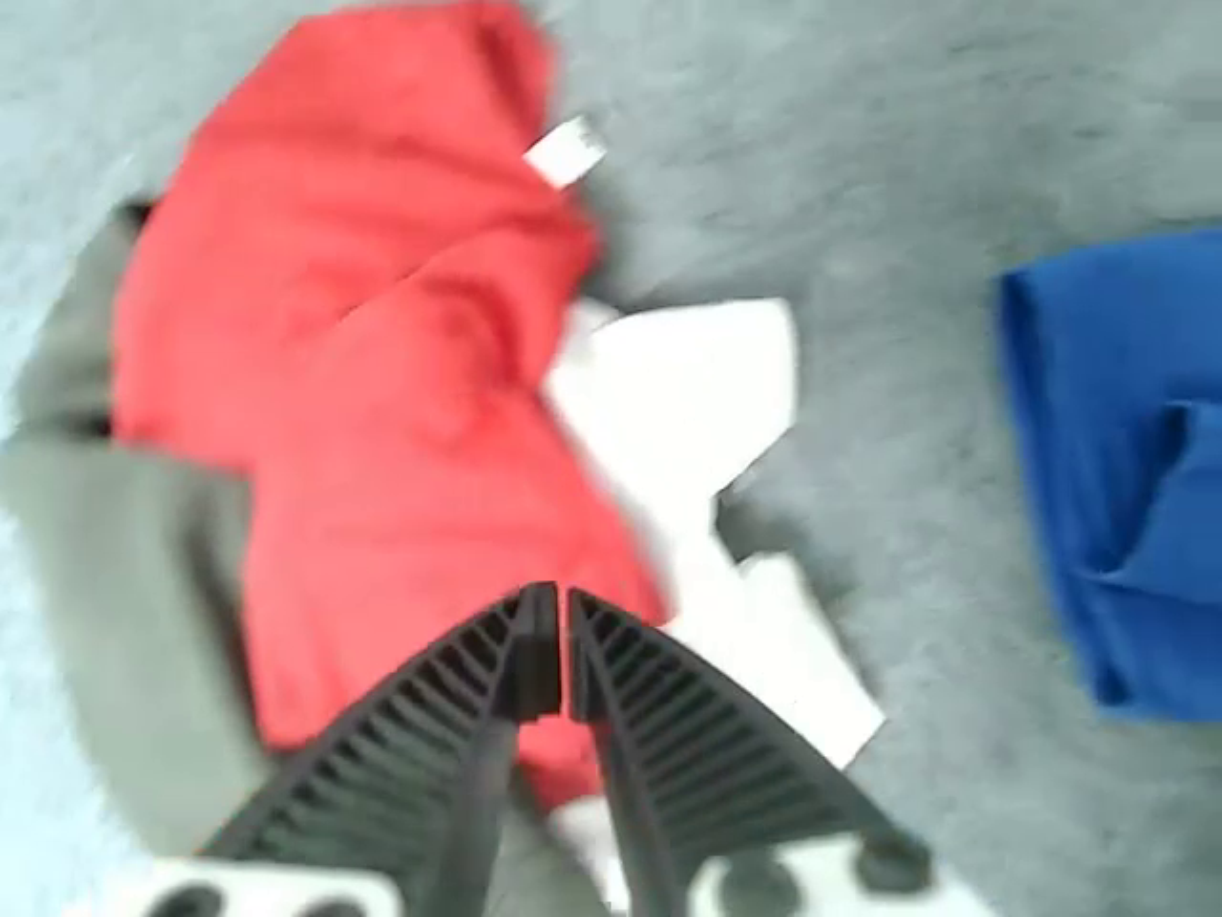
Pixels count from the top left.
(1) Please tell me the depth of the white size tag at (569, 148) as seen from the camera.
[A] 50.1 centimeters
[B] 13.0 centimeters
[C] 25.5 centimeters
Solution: C
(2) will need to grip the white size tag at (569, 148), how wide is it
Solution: 1.5 centimeters
